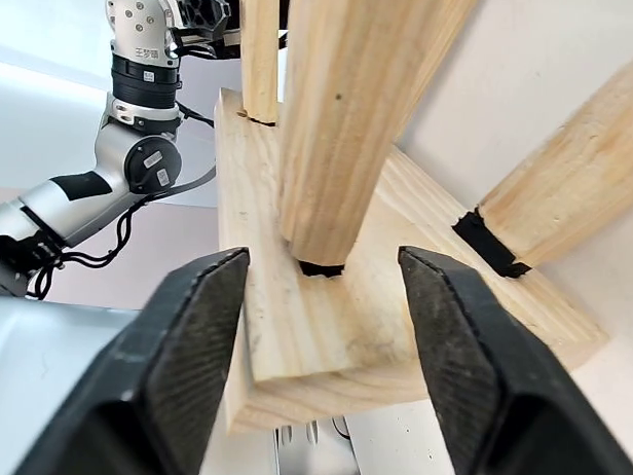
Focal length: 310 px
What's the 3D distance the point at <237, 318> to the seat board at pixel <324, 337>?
distance from the point at <237, 318> to the seat board at pixel <324, 337> is roughly 0.027 m
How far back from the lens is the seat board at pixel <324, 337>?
The camera is separated from the seat board at pixel <324, 337> by 0.095 m.
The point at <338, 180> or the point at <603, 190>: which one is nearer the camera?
When the point at <338, 180> and the point at <603, 190> are compared by distance to the camera, the closer is the point at <338, 180>.
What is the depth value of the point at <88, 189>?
In camera coordinates, the point at <88, 189> has a depth of 0.330 m.
